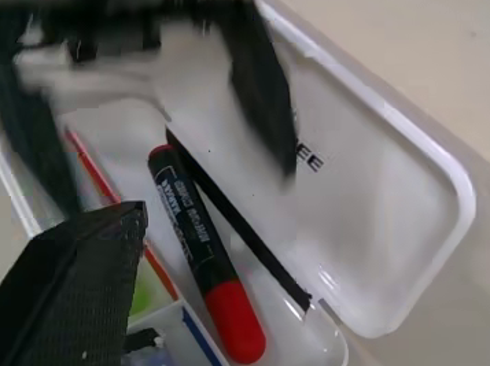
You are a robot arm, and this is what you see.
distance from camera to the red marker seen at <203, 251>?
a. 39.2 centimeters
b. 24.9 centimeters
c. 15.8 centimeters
b.
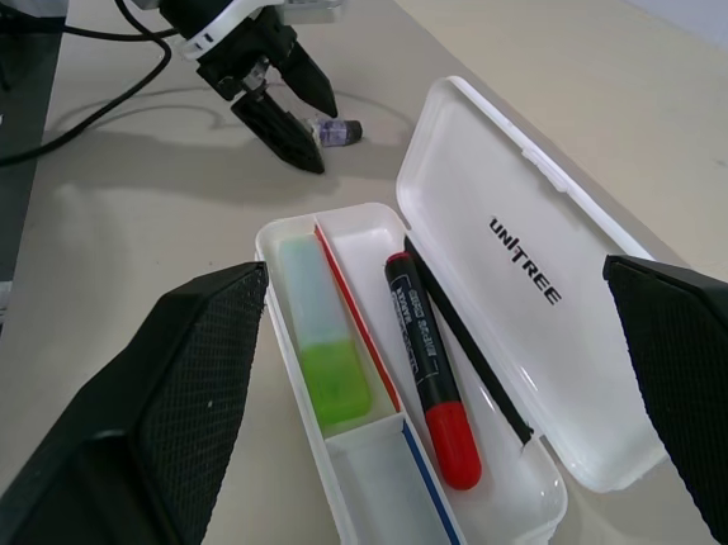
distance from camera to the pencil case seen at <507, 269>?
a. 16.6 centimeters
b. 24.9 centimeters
b.
